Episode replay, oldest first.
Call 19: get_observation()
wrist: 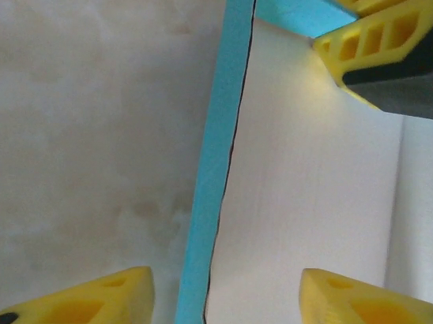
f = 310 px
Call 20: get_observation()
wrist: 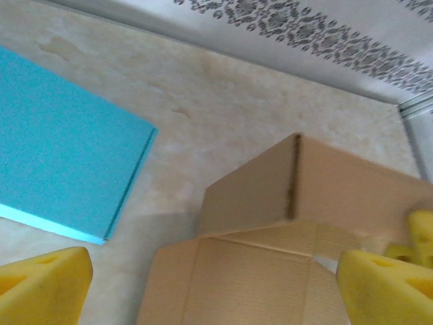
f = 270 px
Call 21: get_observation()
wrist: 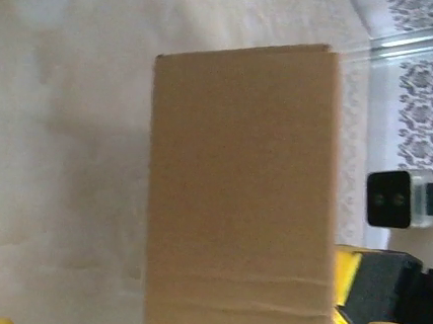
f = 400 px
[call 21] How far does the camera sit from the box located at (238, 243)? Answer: 4.1 in
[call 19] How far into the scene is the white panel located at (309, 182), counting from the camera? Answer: 6.1 in
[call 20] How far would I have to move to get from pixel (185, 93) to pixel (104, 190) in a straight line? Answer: 7.0 in
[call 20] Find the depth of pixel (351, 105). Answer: 22.2 in
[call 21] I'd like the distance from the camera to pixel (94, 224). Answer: 6.7 in
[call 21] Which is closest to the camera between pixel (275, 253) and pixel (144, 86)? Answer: Pixel (275, 253)
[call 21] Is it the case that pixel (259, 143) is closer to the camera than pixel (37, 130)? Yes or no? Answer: Yes
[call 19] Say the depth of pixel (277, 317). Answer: 5.7 in
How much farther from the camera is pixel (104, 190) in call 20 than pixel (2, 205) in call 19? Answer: 5.6 in
